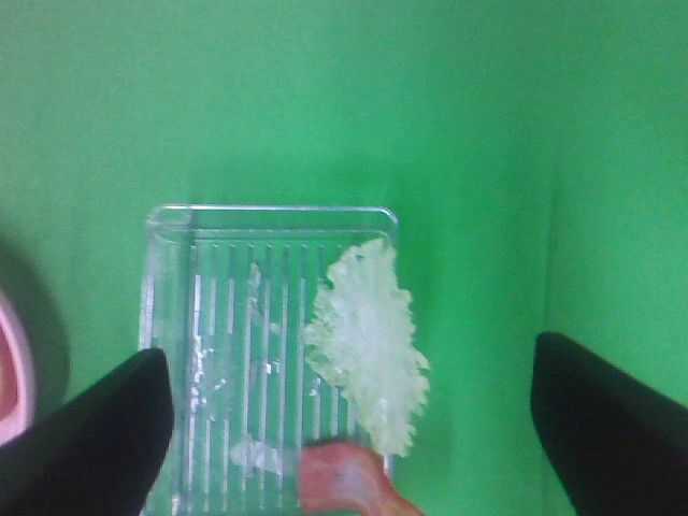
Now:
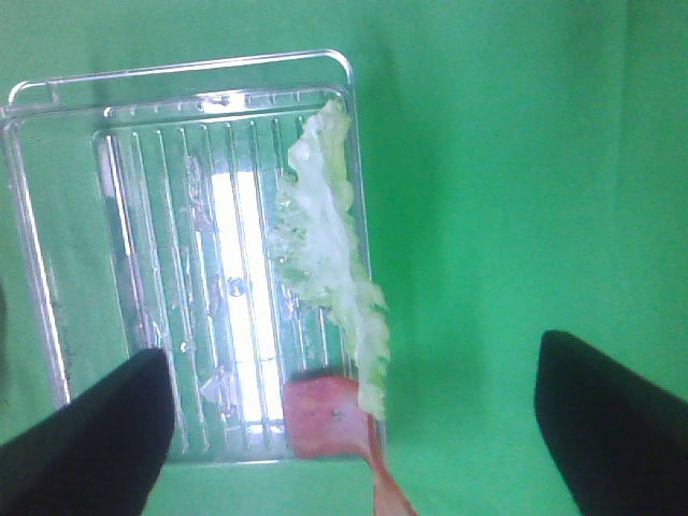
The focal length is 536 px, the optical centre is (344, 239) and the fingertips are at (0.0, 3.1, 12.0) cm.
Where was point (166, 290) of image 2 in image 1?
[215, 367]
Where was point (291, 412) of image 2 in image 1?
[304, 473]
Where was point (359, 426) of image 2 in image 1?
[358, 484]
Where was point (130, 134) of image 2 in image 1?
[211, 246]
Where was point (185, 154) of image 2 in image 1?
[250, 263]
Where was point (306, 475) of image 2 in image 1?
out of view
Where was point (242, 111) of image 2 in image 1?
[298, 236]
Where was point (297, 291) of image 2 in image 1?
[321, 372]
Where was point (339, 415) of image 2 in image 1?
[341, 476]
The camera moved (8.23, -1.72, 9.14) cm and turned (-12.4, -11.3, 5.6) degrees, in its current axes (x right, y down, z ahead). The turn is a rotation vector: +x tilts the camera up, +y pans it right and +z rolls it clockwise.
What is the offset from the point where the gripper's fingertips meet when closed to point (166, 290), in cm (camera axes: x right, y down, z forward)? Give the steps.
Match in image 1: (215, 367)
Lens distortion: small
Without the rotation = (215, 367) rotated by (12.4, 11.3, -5.6) degrees = (332, 253)
Shift in x = 332 - 166 = 166 px
Pixels from centre = 332 - 344 = -12 px
Depth = (focal length × move right - pixels from centre × move ahead) / shift = (536 × 8.23 - (-12) × 9.14) / 166 = (4411.28 - (-109.68)) / 166 = 4520.96 / 166 = 27.2 cm
Right of the camera = (x - centre x) × depth / focal length = (166 - 344) × 27.2 / 536 = -9.0 cm
Down from the camera = (y - centre y) × depth / focal length = (290 - 239) × 27.2 / 536 = 2.6 cm
Offset = (right, down, depth) - fingertips = (-9.0, 2.6, 27.2) - (0.0, 3.1, 12.0) = (-9.0, -0.5, 15.2) cm
Would closing now pinch that exact spot? no
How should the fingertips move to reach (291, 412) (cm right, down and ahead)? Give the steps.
Match in image 1: (304, 473)
Lens distortion: small
Without the rotation = (304, 473) rotated by (12.4, 11.3, -5.6) degrees = (426, 344)
Shift in x = 426 - 291 = 135 px
Pixels from centre = 426 - 344 = 82 px
Depth = (focal length × move right - pixels from centre × move ahead) / shift = (536 × 8.23 - 82 × 9.14) / 135 = (4411.28 - 749.48) / 135 = 3661.8 / 135 = 27.1 cm
Right of the camera = (x - centre x) × depth / focal length = (291 - 344) × 27.1 / 536 = -2.7 cm
Down from the camera = (y - centre y) × depth / focal length = (412 - 239) × 27.1 / 536 = 8.7 cm
Offset = (right, down, depth) - fingertips = (-2.7, 8.7, 27.1) - (0.0, 3.1, 12.0) = (-2.7, 5.6, 15.1) cm
Would closing now pinch that exact spot? no
